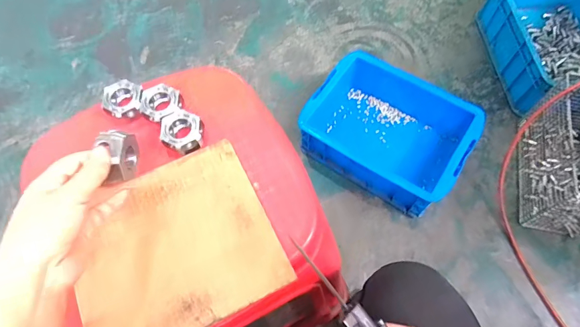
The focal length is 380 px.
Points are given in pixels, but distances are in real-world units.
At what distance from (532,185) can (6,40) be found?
1601mm

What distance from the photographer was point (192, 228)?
1.300 ft

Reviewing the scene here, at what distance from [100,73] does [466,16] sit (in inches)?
45.76

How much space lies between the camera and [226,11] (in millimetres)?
1247

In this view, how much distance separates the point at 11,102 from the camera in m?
1.108

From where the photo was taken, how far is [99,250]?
385 millimetres

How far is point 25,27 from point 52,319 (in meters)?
1.322

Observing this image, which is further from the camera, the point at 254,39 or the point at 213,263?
the point at 254,39

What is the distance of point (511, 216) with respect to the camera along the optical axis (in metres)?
0.899

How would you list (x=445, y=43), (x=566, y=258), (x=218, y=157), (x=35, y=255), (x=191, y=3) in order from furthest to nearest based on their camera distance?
(x=191, y=3)
(x=445, y=43)
(x=566, y=258)
(x=218, y=157)
(x=35, y=255)

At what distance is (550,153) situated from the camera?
3.090ft

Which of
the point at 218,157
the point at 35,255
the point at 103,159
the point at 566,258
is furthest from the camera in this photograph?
the point at 566,258

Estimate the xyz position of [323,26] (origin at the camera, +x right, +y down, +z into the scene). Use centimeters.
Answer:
(10.7, -44.1, 121.4)

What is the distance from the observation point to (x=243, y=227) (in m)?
0.393

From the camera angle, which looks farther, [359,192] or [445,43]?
[445,43]

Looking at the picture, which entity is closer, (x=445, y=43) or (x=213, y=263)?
(x=213, y=263)

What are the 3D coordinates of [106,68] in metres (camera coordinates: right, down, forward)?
(-0.563, -0.292, 1.154)

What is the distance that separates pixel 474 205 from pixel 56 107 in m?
1.170

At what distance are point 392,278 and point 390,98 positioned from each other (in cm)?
69.2

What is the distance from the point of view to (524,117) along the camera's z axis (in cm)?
100.2

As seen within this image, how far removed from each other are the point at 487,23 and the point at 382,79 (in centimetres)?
40.6

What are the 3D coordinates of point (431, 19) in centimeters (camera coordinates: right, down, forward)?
(45.7, -46.3, 121.5)

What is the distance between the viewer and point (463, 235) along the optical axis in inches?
35.18
